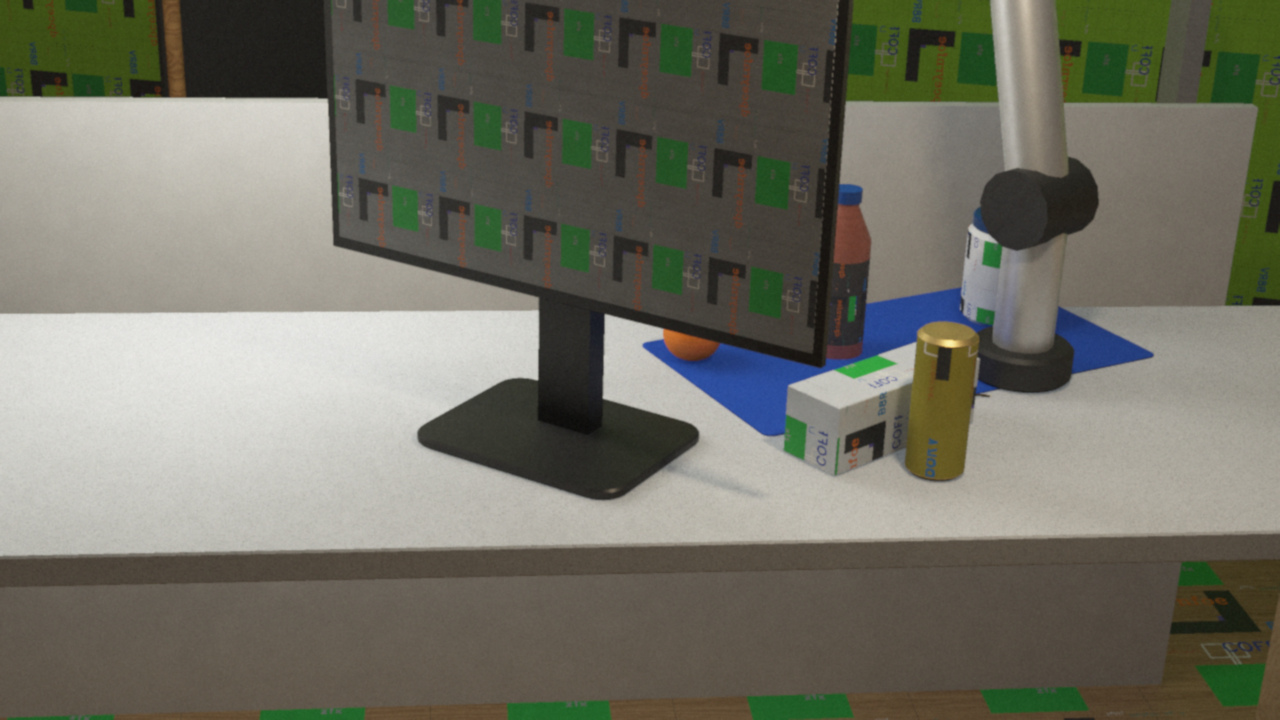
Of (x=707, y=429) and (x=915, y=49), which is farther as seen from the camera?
(x=915, y=49)

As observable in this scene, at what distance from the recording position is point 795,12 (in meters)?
1.35

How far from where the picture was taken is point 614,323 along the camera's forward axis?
1.89 m

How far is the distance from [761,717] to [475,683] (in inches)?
15.88

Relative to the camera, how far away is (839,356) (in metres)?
1.81

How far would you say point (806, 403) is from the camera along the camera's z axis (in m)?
1.57

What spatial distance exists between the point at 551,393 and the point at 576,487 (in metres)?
0.13

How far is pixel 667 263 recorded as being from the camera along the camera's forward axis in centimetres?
148.7

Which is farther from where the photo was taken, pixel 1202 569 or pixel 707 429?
pixel 1202 569

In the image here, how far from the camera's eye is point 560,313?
1577 millimetres

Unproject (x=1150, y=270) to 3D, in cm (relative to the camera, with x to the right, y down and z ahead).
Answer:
(67.3, -11.8, 233.2)

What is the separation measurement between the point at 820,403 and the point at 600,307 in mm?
211

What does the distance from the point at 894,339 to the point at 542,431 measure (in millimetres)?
449

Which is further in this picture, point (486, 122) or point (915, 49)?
point (915, 49)

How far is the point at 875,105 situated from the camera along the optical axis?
86.99 inches

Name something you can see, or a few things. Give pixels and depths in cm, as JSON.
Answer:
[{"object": "bottle", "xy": [849, 277], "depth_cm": 177.6}, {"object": "box", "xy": [853, 412], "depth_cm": 155.0}]

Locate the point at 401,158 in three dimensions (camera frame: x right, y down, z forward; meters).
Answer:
(-0.216, -0.183, 1.604)

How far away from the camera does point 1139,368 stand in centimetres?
181.7
